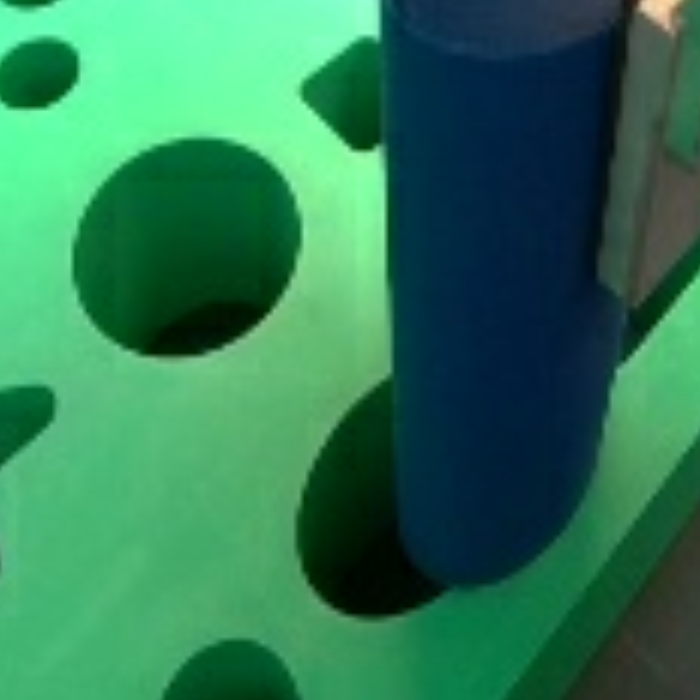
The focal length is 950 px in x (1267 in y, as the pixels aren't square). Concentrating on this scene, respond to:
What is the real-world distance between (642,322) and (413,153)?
0.547 ft

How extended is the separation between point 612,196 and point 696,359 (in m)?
0.098

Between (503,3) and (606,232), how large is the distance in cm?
3.0

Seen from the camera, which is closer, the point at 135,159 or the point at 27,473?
the point at 27,473

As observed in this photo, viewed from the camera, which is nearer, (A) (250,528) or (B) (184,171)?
(A) (250,528)

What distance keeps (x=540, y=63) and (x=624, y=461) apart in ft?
0.350

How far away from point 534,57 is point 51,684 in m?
0.129

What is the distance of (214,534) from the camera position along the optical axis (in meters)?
0.197

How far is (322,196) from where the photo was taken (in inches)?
9.39

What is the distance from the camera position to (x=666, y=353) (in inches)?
8.34

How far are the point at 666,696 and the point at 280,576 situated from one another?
102mm

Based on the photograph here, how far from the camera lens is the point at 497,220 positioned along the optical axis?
125 millimetres

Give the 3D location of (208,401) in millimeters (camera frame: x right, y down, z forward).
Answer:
(-30, 8, 212)

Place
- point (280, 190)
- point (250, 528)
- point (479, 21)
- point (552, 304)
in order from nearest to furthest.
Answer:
1. point (479, 21)
2. point (552, 304)
3. point (250, 528)
4. point (280, 190)

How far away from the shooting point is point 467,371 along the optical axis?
145 mm

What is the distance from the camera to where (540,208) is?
123 millimetres

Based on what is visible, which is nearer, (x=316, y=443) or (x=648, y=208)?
(x=648, y=208)

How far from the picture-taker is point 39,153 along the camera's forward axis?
24.8 cm

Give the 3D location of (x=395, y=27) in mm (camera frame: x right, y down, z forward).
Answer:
(6, -30, 117)

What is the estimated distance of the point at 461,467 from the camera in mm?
161

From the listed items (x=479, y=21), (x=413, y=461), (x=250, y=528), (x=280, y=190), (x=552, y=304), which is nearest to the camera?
(x=479, y=21)

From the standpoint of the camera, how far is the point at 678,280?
0.847 ft

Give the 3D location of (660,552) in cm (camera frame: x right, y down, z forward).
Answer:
(8.0, 3.9, 23.5)
